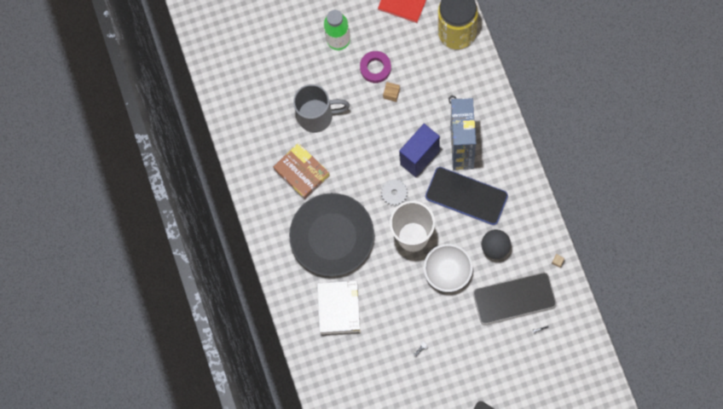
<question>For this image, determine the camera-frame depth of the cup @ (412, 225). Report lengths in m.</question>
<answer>2.86 m</answer>
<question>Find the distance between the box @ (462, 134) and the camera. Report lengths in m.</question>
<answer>2.72 m</answer>
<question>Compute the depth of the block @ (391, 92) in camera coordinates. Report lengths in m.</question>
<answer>2.90 m</answer>
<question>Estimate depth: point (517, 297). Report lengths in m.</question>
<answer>2.81 m</answer>
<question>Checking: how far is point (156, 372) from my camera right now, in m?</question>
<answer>3.49 m</answer>
